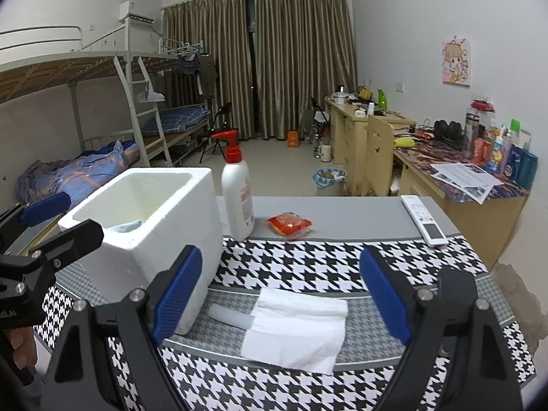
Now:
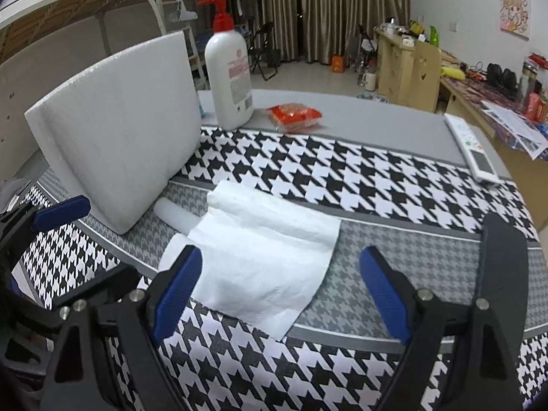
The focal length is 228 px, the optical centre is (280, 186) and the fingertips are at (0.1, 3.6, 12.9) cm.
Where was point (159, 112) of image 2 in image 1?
[202, 240]
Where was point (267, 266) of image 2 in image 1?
[313, 336]
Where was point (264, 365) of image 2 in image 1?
[325, 390]
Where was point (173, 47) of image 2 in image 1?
[205, 184]
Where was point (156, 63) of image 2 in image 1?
[197, 200]
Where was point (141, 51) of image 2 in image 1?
[190, 195]
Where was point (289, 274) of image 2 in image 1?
[326, 338]
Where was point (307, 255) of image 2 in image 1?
[332, 324]
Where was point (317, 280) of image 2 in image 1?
[342, 337]
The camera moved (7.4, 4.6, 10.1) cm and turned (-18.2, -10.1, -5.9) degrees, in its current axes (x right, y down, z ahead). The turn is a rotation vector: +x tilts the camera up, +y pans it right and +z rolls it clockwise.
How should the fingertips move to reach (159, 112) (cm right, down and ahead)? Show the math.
In image 1: (202, 240)
Lens distortion: too large to triangulate
Depth ~ 20.5 cm
Right of the camera ~ -12.6 cm
Down from the camera ~ -7.7 cm
From the fingertips = (right, down, depth) - fingertips = (-12.6, -7.7, 20.5) - (0.1, 3.6, 12.9) = (-12.7, -11.3, 7.6) cm
Between the fingers? no
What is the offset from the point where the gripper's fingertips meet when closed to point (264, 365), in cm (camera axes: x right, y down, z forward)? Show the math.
In image 1: (325, 390)
Lens distortion: too large to triangulate
Depth ~ 11.6 cm
Right of the camera ~ -1.0 cm
Down from the camera ~ 11.8 cm
From the fingertips = (right, down, depth) - fingertips = (-1.0, 11.8, 11.6) - (0.1, 3.6, 12.9) = (-1.1, 8.2, -1.3) cm
Between the fingers? no
